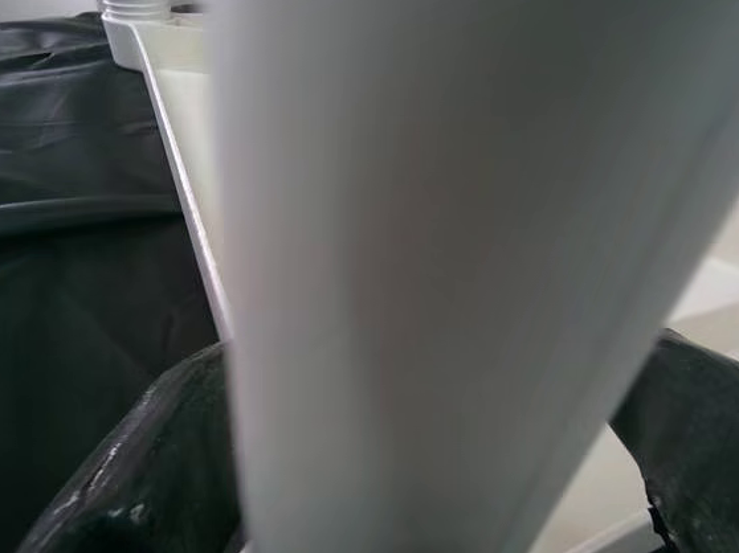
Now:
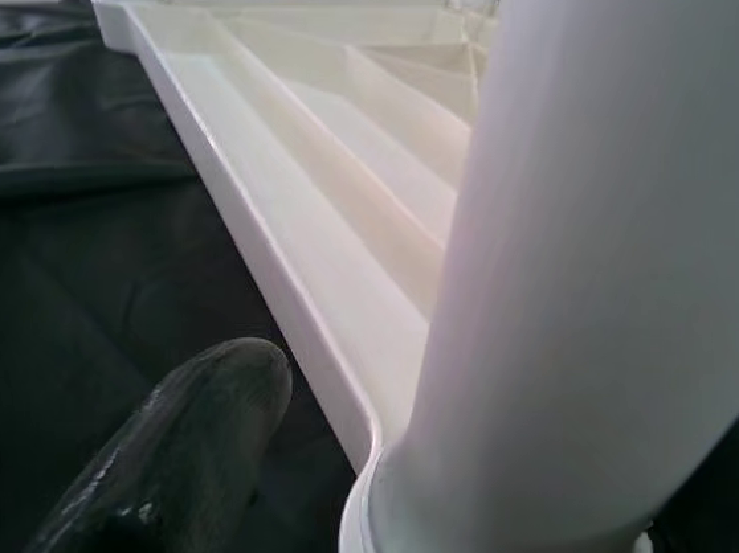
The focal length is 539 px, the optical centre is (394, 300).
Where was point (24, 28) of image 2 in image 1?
[44, 46]
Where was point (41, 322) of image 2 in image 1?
[78, 355]
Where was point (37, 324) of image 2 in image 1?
[75, 358]
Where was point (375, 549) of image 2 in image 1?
moved
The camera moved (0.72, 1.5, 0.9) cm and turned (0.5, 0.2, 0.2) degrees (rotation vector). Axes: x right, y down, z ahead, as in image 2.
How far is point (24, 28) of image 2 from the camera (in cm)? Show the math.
Same point in image 1: (44, 46)
Lens distortion: small
Without the rotation = (44, 46) rotated by (-0.5, -0.2, -0.2) degrees = (42, 52)
Disparity in y = 52 - 28 = 24 px
Pixels from centre = 52 - 300 = -248 px
Depth = (focal length * move down - pixels from centre * move ahead) / disparity = (539 * 1.5 - (-248) * 0.9) / 24 = (808.5 - (-223.2)) / 24 = 1031.7 / 24 = 43.0 cm
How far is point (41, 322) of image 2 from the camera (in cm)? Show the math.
Same point in image 1: (78, 355)
Lens distortion: small
Without the rotation = (78, 355) rotated by (-0.5, -0.2, -0.2) degrees = (75, 361)
Disparity in y = 361 - 322 = 39 px
Pixels from centre = 361 - 300 = 61 px
Depth = (focal length * move down - pixels from centre * move ahead) / disparity = (539 * 1.5 - 61 * 0.9) / 39 = (808.5 - 54.9) / 39 = 753.6 / 39 = 19.3 cm
